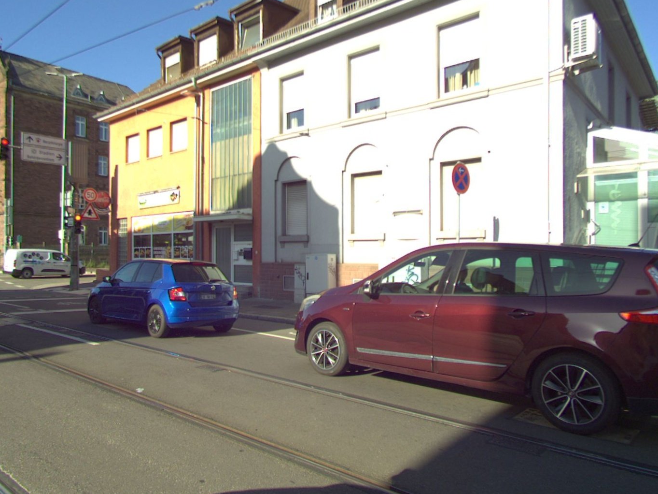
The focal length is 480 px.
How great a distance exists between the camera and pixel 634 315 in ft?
12.8

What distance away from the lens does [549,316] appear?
4.28 m

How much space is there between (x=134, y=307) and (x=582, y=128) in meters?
10.6

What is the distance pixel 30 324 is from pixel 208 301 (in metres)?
3.92

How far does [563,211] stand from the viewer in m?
10.1

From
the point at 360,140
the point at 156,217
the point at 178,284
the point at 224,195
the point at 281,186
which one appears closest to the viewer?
the point at 178,284

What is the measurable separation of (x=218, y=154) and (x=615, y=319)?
14.7m

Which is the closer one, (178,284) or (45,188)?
(178,284)

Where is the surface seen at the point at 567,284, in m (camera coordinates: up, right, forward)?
(-0.31, 2.02, 4.27)

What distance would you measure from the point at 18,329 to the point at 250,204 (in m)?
8.33

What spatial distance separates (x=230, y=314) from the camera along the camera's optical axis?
352 inches

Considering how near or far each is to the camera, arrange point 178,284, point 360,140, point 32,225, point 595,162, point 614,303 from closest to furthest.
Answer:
point 614,303 < point 178,284 < point 595,162 < point 360,140 < point 32,225

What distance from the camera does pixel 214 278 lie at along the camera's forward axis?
8643mm

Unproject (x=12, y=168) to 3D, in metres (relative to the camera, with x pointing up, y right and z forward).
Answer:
(7.32, -30.69, 44.46)

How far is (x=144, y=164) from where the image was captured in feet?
64.1

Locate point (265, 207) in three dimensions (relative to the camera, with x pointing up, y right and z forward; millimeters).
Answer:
(1237, -2053, 15252)

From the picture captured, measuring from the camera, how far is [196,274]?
8678 mm

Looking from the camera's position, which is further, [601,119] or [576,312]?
[601,119]

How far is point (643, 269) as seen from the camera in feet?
13.3

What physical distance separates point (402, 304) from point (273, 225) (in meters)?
10.2

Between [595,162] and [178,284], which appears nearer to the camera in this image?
[178,284]

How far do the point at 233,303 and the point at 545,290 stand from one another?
19.6 feet

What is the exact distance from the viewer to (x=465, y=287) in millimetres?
4805
